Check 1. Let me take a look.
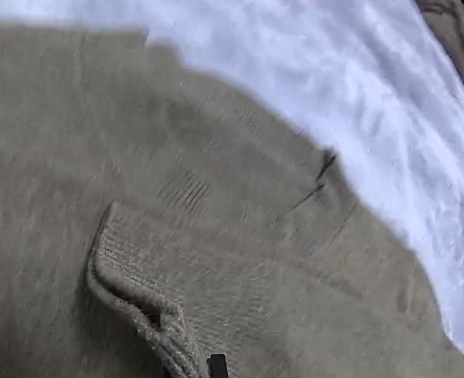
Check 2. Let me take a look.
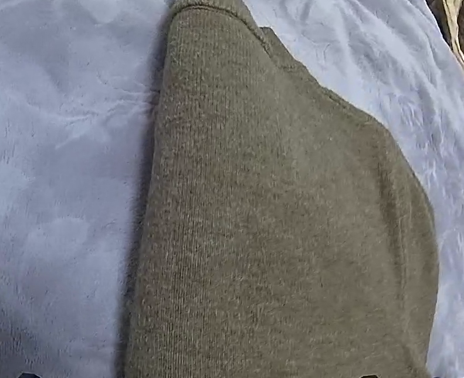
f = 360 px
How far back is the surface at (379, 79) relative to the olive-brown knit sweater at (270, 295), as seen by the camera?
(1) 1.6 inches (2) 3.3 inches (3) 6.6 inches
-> 3
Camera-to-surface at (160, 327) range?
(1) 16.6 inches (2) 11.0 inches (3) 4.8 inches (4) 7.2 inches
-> 3
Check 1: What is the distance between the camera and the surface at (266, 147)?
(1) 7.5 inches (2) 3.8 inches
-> 1
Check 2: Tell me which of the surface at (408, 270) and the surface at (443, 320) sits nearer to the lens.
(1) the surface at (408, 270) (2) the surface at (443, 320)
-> 1
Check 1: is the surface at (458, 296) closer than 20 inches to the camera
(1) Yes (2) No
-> 1
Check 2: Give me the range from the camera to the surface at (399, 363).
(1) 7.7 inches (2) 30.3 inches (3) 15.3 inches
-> 1
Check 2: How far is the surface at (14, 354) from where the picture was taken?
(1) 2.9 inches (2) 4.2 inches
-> 2
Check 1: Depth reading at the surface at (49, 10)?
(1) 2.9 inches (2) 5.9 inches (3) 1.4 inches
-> 2
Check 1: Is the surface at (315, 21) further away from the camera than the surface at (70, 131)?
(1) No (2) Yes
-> 2
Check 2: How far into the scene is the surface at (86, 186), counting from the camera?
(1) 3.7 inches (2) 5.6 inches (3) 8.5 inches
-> 2
